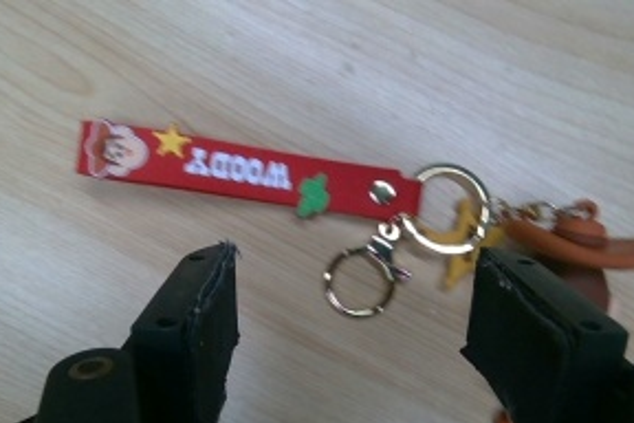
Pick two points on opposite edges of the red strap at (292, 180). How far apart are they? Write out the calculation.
Physical span: about 10.7 cm
Endpoints: (81, 142), (419, 204)
Span in pixels = sqrt((419 - 81)^2 + (204 - 142)^2) = 344 px
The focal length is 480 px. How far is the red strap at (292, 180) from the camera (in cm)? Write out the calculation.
Distance from the camera = focal length * physical span / span in pixels = 480 * 10.7 / 344 = 14.9 cm
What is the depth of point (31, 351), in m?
0.158
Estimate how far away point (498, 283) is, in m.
0.093
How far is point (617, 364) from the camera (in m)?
0.072
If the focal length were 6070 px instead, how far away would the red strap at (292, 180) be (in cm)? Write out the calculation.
Distance from the camera = focal length * physical span / span in pixels = 6070 * 10.7 / 344 = 188.8 cm
